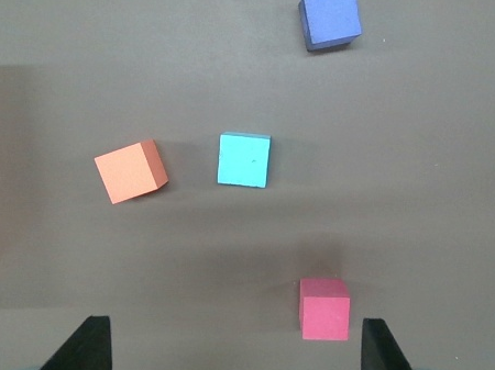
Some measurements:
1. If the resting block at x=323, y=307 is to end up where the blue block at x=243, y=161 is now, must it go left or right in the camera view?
left
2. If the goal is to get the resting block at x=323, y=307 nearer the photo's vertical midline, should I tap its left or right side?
right
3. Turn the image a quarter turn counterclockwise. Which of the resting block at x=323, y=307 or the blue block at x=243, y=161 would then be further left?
the blue block
